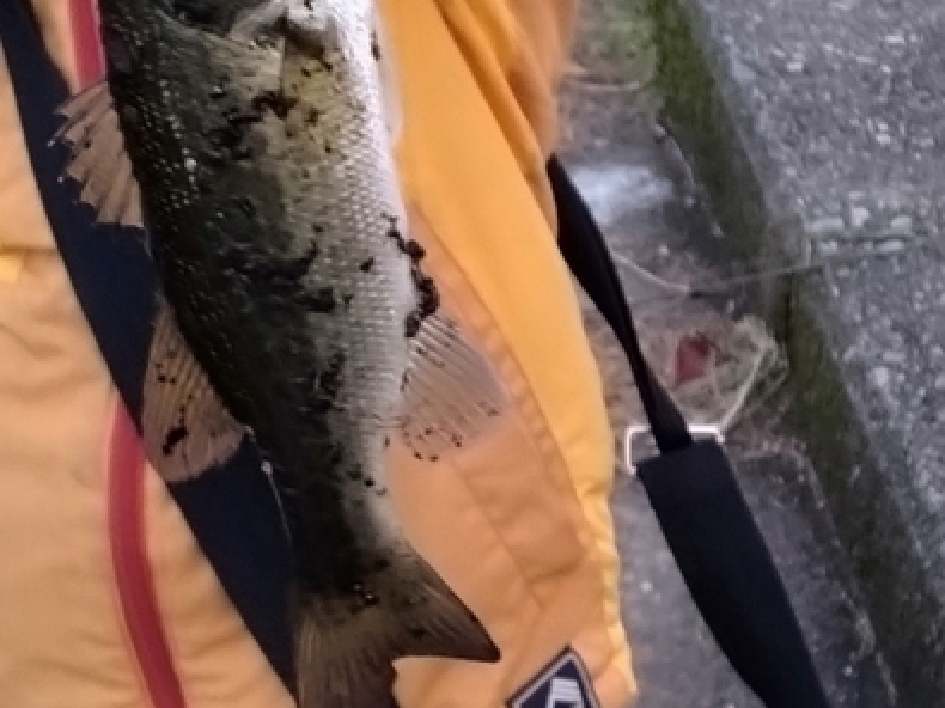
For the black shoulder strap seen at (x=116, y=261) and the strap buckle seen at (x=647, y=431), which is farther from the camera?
The strap buckle is the farther one.
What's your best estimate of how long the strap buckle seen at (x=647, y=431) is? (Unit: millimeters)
Around 52 mm, longest side.
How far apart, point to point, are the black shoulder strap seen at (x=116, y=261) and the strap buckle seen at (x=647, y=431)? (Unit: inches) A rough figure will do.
About 23 in.
